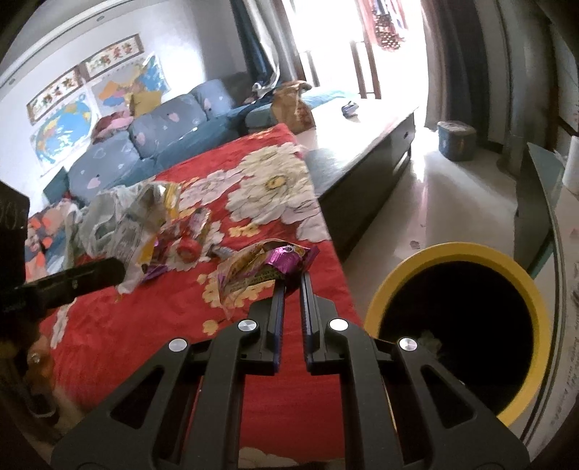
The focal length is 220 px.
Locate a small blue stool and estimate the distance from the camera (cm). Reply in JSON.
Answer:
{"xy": [456, 139], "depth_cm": 114.7}

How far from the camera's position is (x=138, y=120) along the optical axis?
1.950 metres

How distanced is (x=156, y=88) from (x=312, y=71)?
6.663ft

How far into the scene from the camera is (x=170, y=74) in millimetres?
2146

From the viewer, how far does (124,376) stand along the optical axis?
160 millimetres

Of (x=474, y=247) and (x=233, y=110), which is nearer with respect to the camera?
(x=474, y=247)

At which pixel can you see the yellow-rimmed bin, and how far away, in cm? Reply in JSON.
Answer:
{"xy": [459, 325], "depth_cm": 28.4}

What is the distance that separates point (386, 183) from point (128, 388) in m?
1.162

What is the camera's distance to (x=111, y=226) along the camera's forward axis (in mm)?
446

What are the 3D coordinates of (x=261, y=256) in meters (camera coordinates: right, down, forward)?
(-0.014, 0.013, 0.116)

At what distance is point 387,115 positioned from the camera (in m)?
1.023

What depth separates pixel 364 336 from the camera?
0.231ft

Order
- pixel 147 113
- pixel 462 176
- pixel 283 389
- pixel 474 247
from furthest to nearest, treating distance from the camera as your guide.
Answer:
pixel 147 113, pixel 462 176, pixel 474 247, pixel 283 389

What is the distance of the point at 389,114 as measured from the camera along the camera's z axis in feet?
3.388

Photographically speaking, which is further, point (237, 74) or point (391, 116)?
point (237, 74)

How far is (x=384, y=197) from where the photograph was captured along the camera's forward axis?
1093 mm

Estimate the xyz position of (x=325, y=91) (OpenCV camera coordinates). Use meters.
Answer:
(0.334, -1.272, 1.744)

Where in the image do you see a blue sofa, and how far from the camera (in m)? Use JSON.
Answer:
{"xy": [144, 144], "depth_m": 2.022}

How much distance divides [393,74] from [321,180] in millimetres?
2311

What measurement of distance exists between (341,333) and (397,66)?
9.366 feet

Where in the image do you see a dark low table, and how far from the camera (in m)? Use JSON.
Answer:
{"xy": [362, 144], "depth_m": 0.784}
